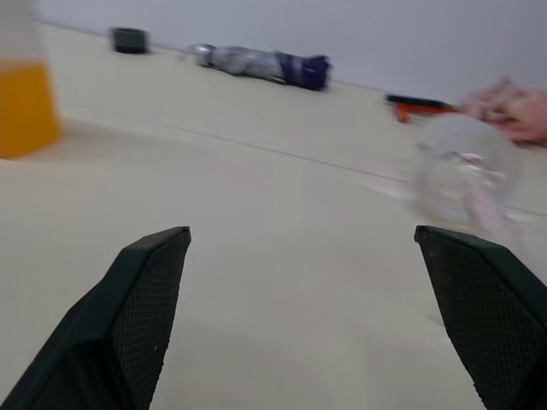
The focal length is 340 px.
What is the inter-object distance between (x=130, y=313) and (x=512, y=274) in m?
0.075

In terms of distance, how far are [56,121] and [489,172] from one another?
12.92 inches

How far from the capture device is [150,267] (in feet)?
0.236

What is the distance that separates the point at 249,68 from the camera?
1.823ft

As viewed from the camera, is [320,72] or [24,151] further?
[320,72]

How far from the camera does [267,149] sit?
0.322m

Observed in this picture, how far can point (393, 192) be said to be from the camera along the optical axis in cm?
28.1

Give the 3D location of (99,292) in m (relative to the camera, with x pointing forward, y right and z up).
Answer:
(0.063, -0.032, -0.017)

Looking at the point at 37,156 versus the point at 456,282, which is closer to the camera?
the point at 456,282

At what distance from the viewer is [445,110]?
0.516 m

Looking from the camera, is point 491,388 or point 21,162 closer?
point 491,388

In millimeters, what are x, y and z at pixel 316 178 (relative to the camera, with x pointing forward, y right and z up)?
(284, 39, 23)

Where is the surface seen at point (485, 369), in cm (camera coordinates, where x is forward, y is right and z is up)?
(7.1, 4.6, -3.5)

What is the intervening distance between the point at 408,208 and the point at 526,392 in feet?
0.690

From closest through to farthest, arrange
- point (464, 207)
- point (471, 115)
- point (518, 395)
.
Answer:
1. point (518, 395)
2. point (464, 207)
3. point (471, 115)

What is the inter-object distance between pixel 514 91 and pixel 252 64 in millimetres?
388

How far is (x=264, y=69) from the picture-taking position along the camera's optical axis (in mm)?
552

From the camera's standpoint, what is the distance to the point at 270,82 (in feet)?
1.850

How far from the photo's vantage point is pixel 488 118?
46.2 cm

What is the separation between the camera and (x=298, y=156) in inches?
12.44

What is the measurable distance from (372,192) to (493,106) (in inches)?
12.47

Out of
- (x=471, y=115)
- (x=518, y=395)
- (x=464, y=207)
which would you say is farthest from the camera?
(x=471, y=115)

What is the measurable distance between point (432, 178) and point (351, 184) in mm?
62
